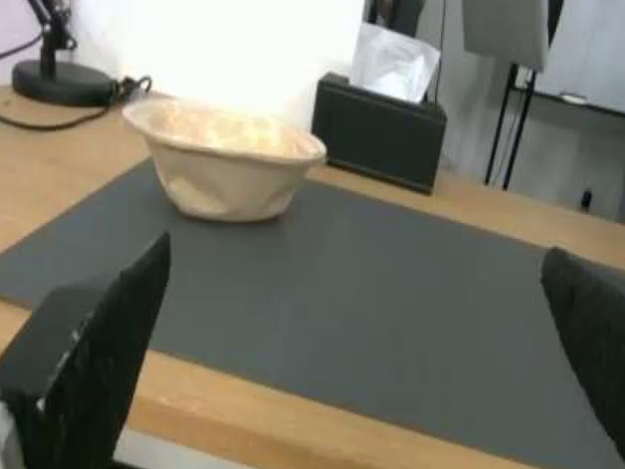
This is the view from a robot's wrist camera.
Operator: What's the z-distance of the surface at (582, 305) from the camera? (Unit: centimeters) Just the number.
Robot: 10.8
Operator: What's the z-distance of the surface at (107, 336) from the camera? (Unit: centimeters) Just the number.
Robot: 9.9
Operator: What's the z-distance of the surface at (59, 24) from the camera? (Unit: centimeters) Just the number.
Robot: 74.5
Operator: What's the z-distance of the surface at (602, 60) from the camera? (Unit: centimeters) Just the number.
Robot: 250.9
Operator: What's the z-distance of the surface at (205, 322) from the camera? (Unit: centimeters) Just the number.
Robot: 36.4
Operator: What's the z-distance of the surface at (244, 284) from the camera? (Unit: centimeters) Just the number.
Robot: 42.0
